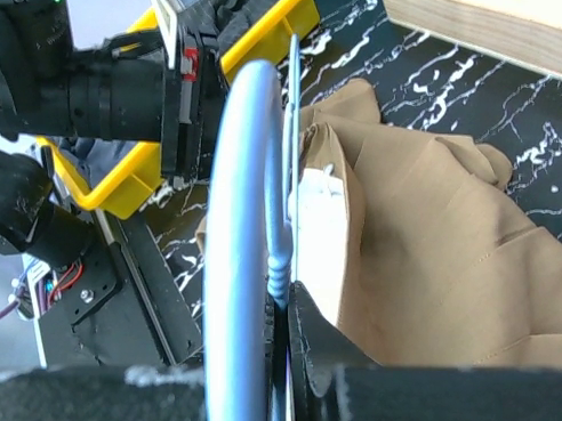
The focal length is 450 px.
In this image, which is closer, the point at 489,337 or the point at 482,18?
the point at 489,337

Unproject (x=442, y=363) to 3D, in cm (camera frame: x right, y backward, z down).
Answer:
(9.0, -24.4, 8.5)

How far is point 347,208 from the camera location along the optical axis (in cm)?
28.7

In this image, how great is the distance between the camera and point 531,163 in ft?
1.117

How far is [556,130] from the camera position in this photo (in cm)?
34.5

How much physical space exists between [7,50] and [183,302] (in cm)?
26.2

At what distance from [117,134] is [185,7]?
0.310 ft

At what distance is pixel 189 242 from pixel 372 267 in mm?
222

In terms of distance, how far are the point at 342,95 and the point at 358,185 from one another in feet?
0.497

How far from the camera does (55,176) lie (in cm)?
55.7

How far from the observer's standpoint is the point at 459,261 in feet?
0.861

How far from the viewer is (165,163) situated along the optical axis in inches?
11.99

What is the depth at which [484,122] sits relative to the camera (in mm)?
379

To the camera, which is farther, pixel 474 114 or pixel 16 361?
pixel 16 361

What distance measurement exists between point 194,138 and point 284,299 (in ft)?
0.689

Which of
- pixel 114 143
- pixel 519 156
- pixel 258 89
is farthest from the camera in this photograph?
pixel 114 143

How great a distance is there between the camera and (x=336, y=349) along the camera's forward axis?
0.279ft

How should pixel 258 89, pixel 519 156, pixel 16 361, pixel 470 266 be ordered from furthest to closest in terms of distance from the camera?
1. pixel 16 361
2. pixel 519 156
3. pixel 470 266
4. pixel 258 89

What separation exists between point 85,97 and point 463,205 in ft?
0.808

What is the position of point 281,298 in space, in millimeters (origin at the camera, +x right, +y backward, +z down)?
(0, -116, 23)

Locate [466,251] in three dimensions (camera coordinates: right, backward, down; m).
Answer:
(0.110, -0.263, 0.025)

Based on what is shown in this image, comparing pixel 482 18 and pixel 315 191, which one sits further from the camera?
pixel 482 18

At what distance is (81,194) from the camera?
49.0cm
